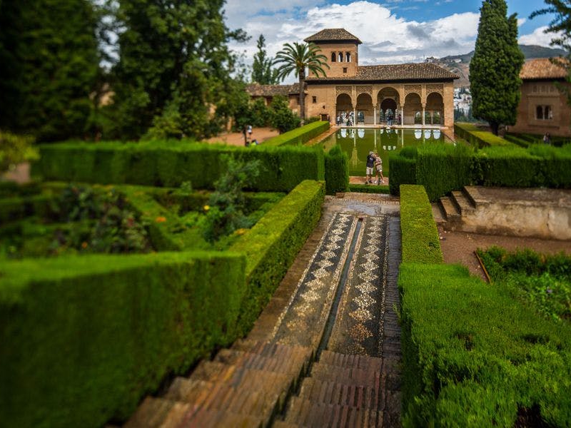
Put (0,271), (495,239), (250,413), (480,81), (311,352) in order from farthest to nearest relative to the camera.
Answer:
1. (480,81)
2. (495,239)
3. (311,352)
4. (250,413)
5. (0,271)

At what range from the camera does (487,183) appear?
33.4 feet

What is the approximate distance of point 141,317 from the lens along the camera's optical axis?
7.67 ft

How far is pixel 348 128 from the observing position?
37.6m

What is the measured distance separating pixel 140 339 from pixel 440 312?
2417 mm

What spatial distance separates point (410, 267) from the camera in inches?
190

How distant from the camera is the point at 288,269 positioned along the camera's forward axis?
263 inches

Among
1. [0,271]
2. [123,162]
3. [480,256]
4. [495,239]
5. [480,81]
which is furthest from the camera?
[480,81]

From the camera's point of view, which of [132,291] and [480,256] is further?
[480,256]

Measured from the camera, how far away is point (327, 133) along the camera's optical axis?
108 feet

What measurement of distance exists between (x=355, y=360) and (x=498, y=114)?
91.0ft

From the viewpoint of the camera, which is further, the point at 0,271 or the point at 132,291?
the point at 132,291

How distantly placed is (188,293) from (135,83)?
1.89m

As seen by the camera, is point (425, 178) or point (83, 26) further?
point (425, 178)

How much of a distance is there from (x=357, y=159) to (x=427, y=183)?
9778 mm

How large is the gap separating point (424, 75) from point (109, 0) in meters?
38.1

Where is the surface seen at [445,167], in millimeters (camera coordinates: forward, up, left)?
(10532, 1256, -4354)

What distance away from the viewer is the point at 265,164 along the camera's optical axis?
11.1 metres

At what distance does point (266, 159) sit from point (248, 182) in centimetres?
99

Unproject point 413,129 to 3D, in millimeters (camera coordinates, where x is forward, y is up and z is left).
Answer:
(36160, 7895, -11977)

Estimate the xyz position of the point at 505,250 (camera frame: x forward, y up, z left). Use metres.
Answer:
(7.16, -0.67, -4.10)

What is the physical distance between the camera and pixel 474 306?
3.49 meters

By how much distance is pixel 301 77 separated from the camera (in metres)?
31.0
